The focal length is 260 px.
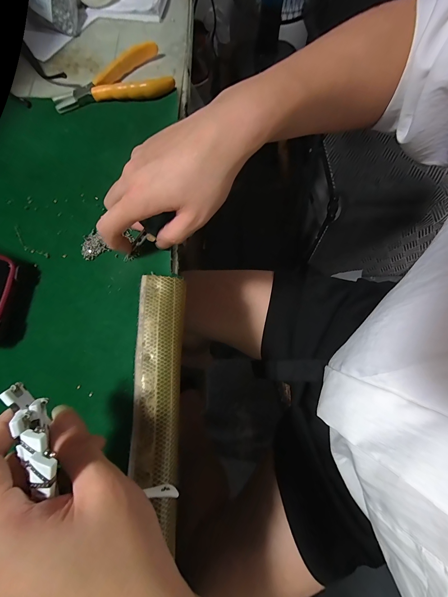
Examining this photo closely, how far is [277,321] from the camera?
41.3 cm

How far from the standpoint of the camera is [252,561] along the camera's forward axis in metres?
0.37

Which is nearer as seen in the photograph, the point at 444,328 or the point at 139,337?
the point at 444,328

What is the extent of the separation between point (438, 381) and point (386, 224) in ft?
2.66

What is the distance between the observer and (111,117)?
0.31m

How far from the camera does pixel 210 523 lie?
25.37 inches

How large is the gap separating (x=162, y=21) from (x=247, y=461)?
3.580ft

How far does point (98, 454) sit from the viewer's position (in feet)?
0.49

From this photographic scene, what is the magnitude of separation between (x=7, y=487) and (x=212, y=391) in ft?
2.98

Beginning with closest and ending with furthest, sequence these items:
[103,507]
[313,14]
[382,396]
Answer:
[103,507] < [382,396] < [313,14]

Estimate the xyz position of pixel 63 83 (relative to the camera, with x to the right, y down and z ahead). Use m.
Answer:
(-0.204, -0.273, 0.332)

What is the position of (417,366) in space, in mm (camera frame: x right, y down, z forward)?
(126, 44, 171)

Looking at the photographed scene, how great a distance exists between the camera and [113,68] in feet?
1.07

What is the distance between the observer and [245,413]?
0.98 m

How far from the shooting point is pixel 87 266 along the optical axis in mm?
257

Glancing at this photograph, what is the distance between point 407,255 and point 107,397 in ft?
3.61

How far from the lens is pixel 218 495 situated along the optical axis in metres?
0.71

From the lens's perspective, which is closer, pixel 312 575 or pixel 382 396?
pixel 382 396

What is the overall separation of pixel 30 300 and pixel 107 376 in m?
0.11

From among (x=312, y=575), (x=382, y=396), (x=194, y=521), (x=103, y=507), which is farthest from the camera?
(x=194, y=521)

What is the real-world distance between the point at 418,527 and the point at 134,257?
0.954 ft

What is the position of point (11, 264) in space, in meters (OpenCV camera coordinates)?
(-0.193, -0.031, 0.238)

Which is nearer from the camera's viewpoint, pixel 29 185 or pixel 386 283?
pixel 29 185
